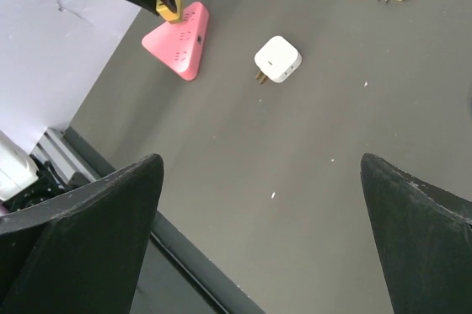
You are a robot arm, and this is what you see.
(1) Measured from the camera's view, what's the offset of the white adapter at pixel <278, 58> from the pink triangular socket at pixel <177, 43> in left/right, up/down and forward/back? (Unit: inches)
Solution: Right by 6.9 inches, down by 1.7 inches, back by 3.8 inches.
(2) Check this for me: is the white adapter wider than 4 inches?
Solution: Nope.
